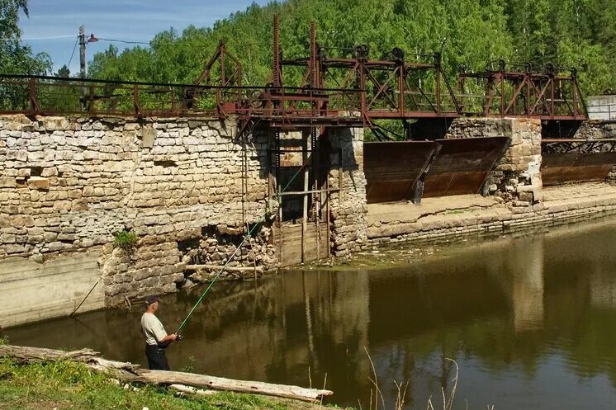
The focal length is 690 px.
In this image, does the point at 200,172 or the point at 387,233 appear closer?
the point at 200,172

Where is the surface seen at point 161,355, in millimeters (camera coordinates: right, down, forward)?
(-2257, 2316, 11008)

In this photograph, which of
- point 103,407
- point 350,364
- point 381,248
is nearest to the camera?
point 103,407

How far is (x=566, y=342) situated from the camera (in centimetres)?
1430

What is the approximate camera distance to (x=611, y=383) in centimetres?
1201

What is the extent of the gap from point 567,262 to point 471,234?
5485 millimetres

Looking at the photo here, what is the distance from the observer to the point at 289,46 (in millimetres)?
74214

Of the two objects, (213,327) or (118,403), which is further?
(213,327)

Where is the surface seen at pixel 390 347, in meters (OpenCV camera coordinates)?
(1.68, 2.90, 14.23)

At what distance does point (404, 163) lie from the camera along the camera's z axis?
2688 centimetres

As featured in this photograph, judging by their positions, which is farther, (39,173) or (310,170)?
(310,170)

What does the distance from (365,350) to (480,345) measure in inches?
95.4

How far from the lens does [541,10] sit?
68.6m

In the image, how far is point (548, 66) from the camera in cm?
3615

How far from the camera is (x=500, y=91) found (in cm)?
3305

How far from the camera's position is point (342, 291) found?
18.4 m

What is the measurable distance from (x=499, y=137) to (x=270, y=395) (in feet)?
74.3

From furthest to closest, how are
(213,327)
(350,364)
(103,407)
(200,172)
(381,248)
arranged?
(381,248) > (200,172) > (213,327) > (350,364) > (103,407)

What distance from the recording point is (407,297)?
17900 mm

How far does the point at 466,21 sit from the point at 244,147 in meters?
48.2

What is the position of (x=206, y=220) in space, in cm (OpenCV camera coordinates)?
(-274, 41, 1913)

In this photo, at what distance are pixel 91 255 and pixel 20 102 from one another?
35.6ft

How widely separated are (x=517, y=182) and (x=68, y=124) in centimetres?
1970
